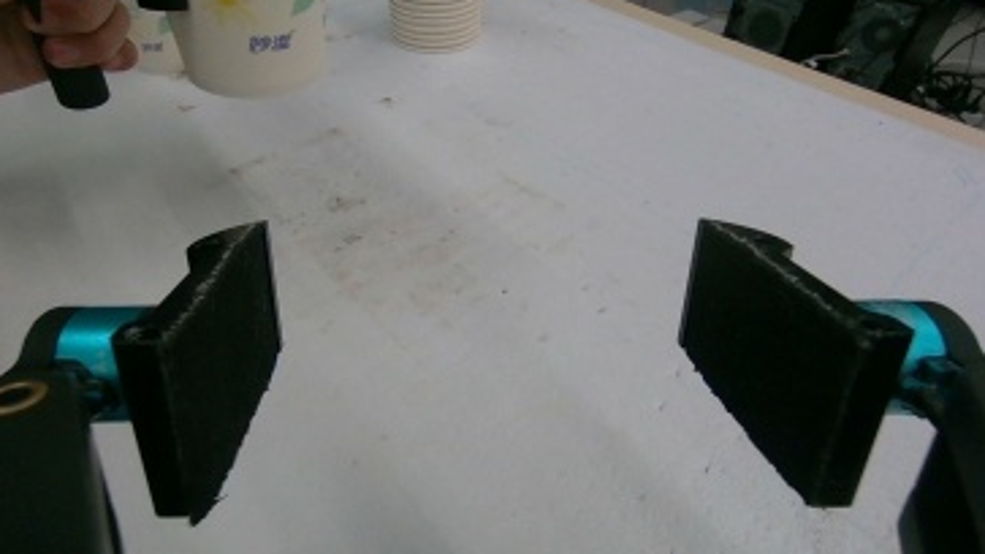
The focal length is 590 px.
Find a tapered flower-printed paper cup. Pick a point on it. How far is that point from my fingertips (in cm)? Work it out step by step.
Where the fingertips would meet: at (480, 324), depth ≈ 11.2 cm
Tapered flower-printed paper cup: at (253, 25), depth ≈ 19.5 cm
Ahead = object depth − fingertip depth = 19.5 − 11.2 = 8.3 cm
Right of the fingertips ≈ -6.9 cm
Down from the fingertips ≈ -9.4 cm
Total distance = √(ahead² + right² + down²) = √(8.3² + (-6.9)² + (-9.4)²) = 14.3 cm
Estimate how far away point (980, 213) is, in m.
0.31
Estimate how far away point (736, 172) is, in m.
0.34
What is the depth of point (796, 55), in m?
1.41
